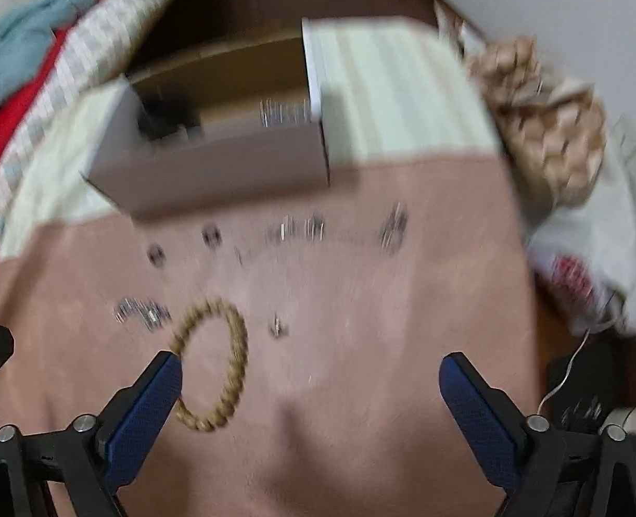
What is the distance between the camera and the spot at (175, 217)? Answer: 24.2 cm
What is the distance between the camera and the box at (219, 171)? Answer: 21.0 cm
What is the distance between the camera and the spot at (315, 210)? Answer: 22.8 cm
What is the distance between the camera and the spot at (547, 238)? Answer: 52.2 cm
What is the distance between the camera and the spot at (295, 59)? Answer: 24.4 cm
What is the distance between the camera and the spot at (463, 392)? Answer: 8.6 cm
